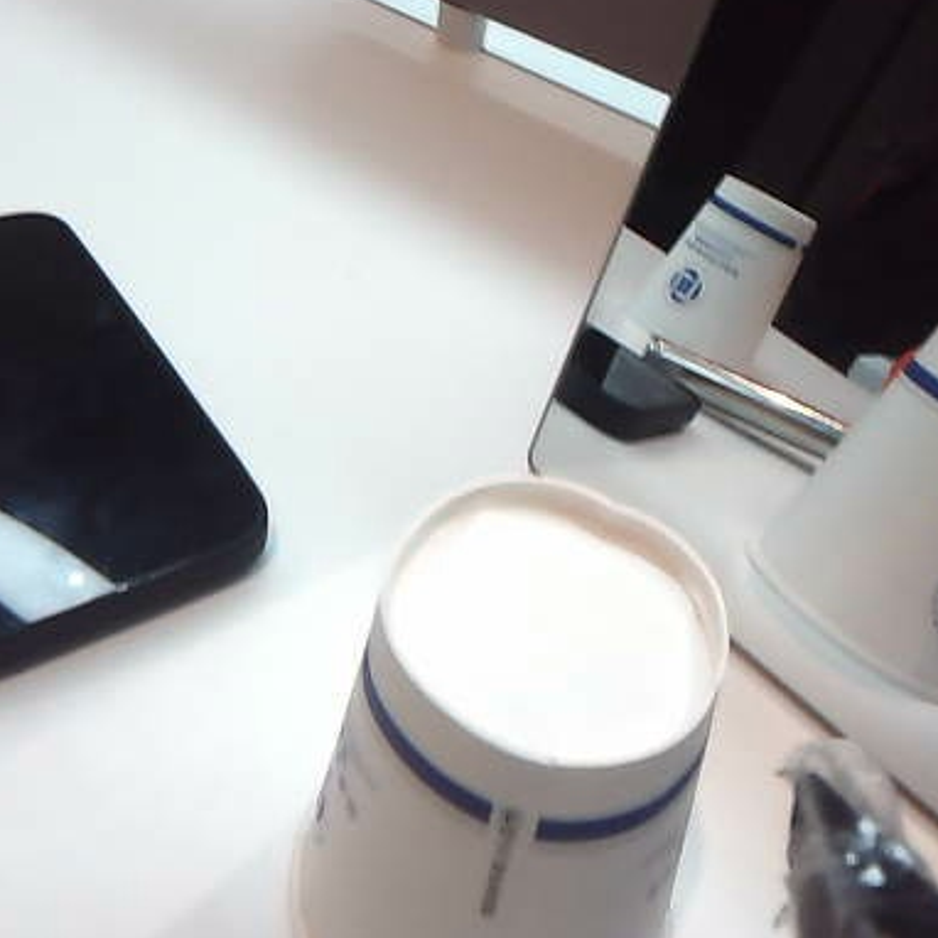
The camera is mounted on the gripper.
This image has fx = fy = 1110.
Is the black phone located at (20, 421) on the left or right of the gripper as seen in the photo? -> Left, that's it.
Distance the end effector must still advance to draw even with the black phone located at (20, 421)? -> 170 mm forward.
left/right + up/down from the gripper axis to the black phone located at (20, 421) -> It's 108 mm left and 82 mm down.
